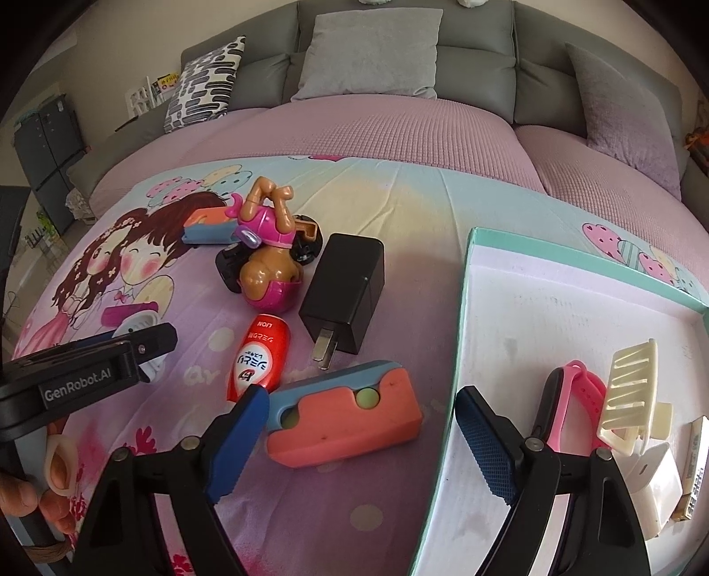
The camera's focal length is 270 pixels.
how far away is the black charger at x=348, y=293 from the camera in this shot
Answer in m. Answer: It's roughly 0.124 metres from the lens.
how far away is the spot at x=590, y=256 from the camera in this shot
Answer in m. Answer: It's roughly 0.132 metres from the lens.
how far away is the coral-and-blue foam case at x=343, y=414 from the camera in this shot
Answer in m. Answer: It's roughly 0.110 metres from the lens.
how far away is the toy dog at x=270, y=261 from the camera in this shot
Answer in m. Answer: It's roughly 0.145 metres from the lens.
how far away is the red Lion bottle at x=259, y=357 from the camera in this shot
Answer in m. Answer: It's roughly 0.132 metres from the lens.
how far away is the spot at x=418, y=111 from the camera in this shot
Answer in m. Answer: It's roughly 0.421 metres from the lens.
